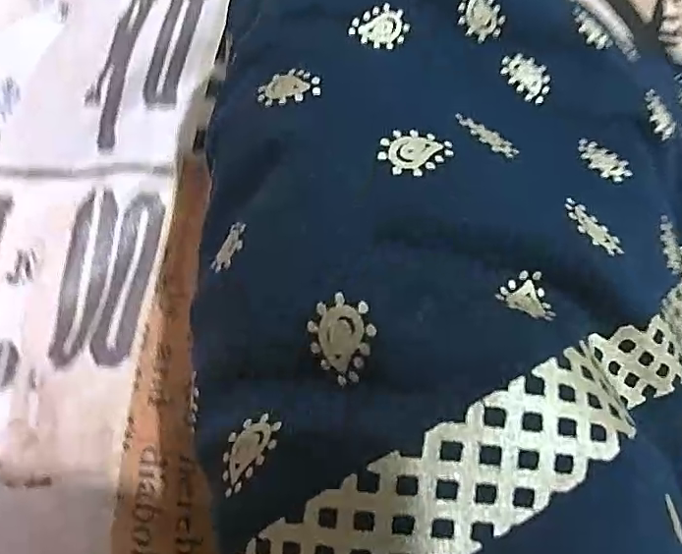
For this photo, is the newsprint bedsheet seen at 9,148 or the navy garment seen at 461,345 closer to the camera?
The navy garment.
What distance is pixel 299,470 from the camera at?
3.1 inches.
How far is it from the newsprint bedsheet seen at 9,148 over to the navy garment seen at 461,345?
6.0 inches.
